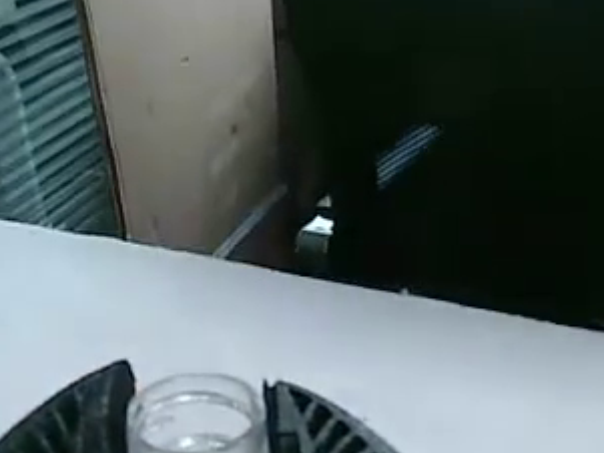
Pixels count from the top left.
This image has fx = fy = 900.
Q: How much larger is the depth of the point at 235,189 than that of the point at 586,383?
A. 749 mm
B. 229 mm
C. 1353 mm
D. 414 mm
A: A
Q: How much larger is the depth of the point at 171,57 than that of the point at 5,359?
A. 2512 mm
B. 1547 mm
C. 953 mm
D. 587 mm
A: D
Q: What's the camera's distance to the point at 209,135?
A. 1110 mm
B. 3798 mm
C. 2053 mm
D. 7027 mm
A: A
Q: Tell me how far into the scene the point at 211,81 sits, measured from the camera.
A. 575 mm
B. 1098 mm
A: B
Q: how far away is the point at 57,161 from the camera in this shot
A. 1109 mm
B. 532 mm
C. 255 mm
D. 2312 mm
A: A
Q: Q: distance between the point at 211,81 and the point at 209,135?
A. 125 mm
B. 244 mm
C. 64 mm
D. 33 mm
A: C
